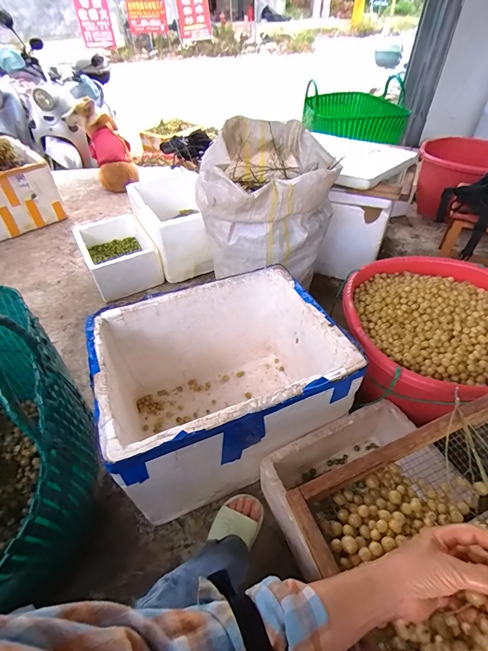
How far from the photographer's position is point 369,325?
80.8 centimetres

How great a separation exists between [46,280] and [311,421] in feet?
4.120

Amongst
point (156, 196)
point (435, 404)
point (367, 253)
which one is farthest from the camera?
point (156, 196)

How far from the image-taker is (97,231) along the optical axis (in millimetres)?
1414

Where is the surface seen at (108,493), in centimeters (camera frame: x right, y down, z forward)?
(-33.0, 40.8, 80.4)

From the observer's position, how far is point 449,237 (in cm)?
122.5

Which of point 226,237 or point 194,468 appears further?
point 226,237

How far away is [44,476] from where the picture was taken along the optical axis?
46.7 centimetres

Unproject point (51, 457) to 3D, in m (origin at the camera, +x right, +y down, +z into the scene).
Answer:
(-0.287, 0.197, 0.494)

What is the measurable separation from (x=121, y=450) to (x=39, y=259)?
1.328m

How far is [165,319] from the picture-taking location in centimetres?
81.2

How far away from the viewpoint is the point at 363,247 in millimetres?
1241

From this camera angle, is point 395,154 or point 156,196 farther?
point 156,196

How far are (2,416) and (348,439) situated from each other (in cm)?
91.3

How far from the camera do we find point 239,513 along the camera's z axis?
2.330 ft

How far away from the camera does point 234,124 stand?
0.983 m

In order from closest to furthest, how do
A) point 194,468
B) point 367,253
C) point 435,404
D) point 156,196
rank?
point 194,468 < point 435,404 < point 367,253 < point 156,196

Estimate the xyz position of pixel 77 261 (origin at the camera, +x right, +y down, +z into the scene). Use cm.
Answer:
(-75.1, -28.7, 149.8)

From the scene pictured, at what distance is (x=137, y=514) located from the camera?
2.495 ft

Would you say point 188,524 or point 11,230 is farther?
point 11,230

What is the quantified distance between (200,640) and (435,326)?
0.749 metres

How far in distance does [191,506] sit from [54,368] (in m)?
0.416

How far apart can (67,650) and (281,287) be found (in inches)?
29.25
